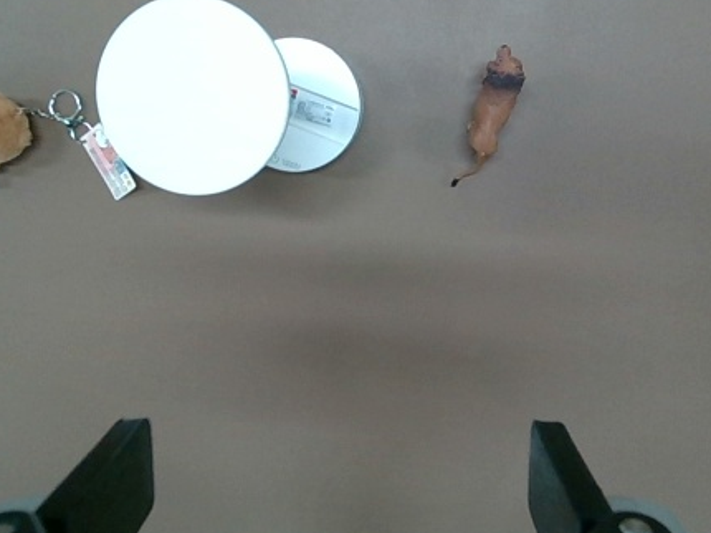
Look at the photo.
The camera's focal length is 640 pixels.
<question>Can you tell me how I should move the hand, sideways, vertically and forward or back, to get to the lion statue? Report lengths in inches.</question>
<answer>3.9 inches right, 4.0 inches up, 15.1 inches forward</answer>
